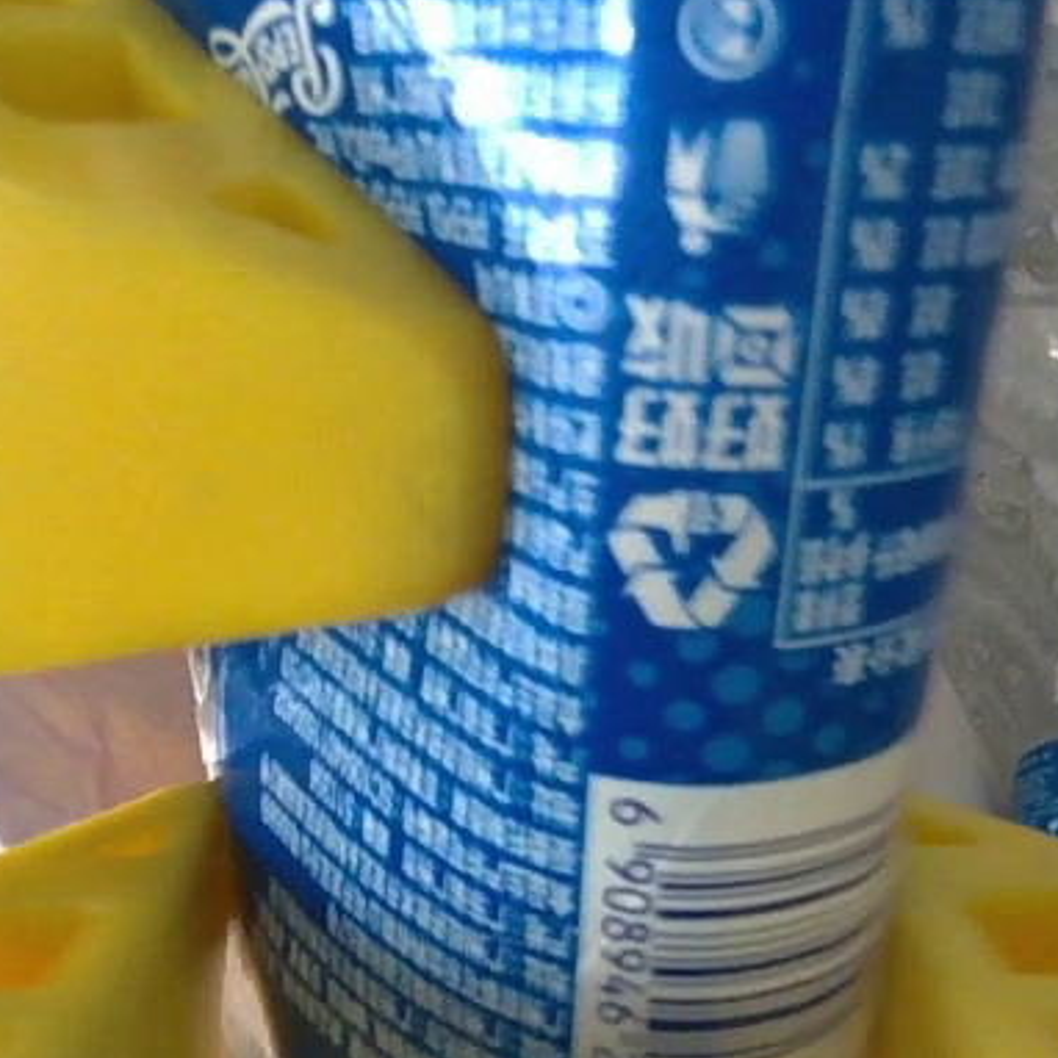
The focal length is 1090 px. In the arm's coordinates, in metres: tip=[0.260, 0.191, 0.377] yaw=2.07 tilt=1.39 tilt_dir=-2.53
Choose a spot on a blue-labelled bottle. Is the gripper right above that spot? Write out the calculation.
Blue-labelled bottle: at (679, 317)
Spot straight below the gripper: (528, 837)
Offset right in the image: about 0.037 m
Offset up in the image: about -0.010 m (as if seen from straight overhead; perspective puts the point's pixel above the landing spot)
Image right, in the arm's axes = (cos(yaw), sin(yaw)) = (cos(2.07), sin(2.07)) = (-0.479, 0.878)
Image up, in the arm's axes = (-sin(yaw), cos(yaw)) = (-0.878, -0.479)
Move = offset right * image right + offset up * image up = 0.037 * (-0.479, 0.878) + (-0.010) * (-0.878, -0.479) = (-0.009, 0.037) m
New position = tip + move = (0.260, 0.191) + (-0.009, 0.037) = (0.251, 0.228) m
Distance to move = sqrt((-0.009)^2 + 0.037^2) = 0.038 m
Lined up (within 0.02 m)? 0.038 >= 0.02, so no
